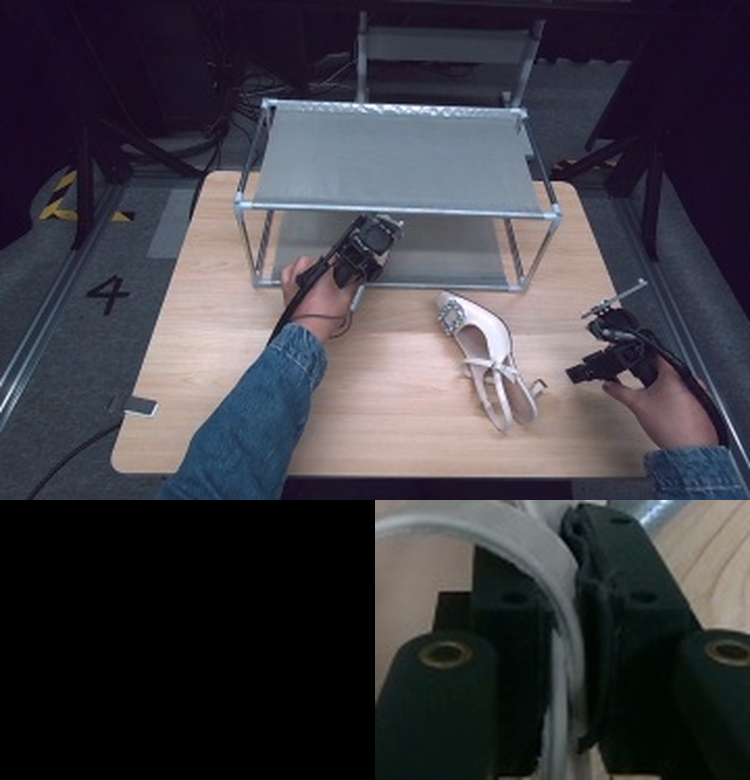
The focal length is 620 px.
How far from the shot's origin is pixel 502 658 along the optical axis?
0.09 m

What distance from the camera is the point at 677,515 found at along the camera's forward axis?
0.546ft

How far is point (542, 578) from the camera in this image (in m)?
0.09

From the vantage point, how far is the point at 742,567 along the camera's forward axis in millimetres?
164

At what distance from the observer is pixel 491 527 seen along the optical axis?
3.79 inches

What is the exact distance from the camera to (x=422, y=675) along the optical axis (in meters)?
0.07

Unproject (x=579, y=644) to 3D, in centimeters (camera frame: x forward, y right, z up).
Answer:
(9.4, 0.2, 0.0)

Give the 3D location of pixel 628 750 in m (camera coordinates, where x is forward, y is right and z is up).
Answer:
(0.092, 0.009, -0.015)

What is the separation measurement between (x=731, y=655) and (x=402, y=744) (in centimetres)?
4.3

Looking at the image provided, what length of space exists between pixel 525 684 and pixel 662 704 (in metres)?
0.02

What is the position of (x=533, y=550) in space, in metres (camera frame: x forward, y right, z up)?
(0.097, -0.005, 0.014)

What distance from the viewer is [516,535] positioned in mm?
97

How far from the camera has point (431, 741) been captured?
0.06m

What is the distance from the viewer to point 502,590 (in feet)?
0.29
